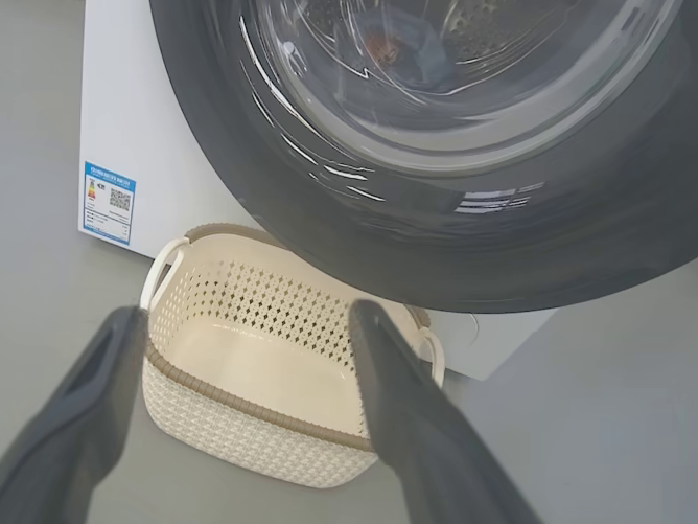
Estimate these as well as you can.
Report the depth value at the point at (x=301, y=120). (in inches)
17.4 in
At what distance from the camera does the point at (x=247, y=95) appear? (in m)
0.433 m
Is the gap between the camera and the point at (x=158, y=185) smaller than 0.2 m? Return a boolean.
False
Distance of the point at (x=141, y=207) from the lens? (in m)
0.557 m
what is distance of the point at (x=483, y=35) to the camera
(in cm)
44.1 cm
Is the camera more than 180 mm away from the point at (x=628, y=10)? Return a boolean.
True
